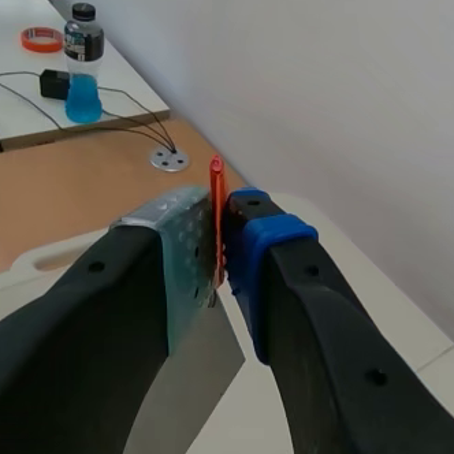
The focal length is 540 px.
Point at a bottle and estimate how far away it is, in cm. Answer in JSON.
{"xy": [82, 34], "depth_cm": 92.3}
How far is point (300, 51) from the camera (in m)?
0.810
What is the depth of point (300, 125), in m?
0.855
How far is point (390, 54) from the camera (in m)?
0.682
